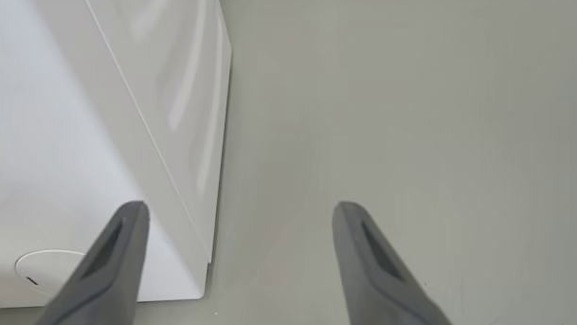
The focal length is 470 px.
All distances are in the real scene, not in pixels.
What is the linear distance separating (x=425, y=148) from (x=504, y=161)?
0.077m

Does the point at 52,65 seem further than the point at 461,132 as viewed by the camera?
No

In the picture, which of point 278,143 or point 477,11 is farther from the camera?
point 477,11

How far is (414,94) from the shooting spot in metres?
0.597

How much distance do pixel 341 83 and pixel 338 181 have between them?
6.53 inches

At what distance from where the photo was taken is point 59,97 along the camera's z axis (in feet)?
0.755

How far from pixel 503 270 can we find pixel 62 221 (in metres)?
0.368

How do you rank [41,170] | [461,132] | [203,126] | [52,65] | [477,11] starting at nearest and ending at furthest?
[52,65], [41,170], [203,126], [461,132], [477,11]

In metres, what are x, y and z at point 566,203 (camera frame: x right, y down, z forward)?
(0.255, 0.037, 0.469)

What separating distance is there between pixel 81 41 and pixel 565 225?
0.436 m

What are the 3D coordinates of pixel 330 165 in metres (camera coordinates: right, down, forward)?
(0.045, 0.003, 0.538)

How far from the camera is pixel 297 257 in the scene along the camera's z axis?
1.533 feet

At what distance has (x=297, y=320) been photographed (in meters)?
0.424

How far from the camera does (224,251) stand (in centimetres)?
48.0

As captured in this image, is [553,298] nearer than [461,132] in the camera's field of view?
Yes

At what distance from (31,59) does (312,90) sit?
1.475 feet

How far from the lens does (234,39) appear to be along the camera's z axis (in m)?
0.729

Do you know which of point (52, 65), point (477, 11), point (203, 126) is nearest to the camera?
point (52, 65)

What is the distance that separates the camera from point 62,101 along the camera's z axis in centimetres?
23.2

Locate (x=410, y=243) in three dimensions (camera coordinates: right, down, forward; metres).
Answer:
(0.113, 0.076, 0.461)

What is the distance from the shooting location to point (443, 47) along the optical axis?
25.47 inches

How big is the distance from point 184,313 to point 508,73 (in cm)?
46.8

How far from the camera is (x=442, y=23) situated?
2.249 ft
